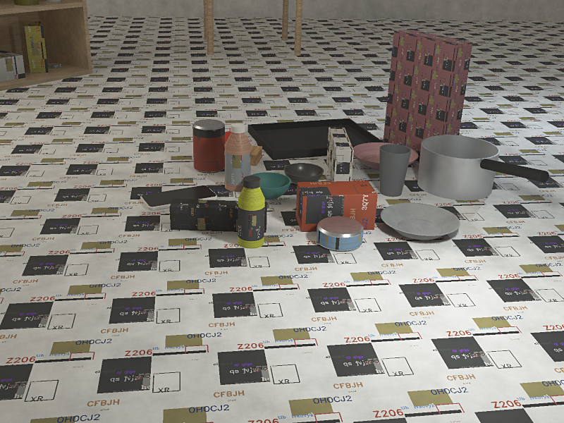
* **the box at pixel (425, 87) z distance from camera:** 1.55 m
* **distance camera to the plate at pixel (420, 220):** 1.29 m
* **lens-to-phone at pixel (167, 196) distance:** 1.35 m
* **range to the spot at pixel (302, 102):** 2.11 m
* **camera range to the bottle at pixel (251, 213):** 1.14 m
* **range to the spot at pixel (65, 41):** 2.42 m
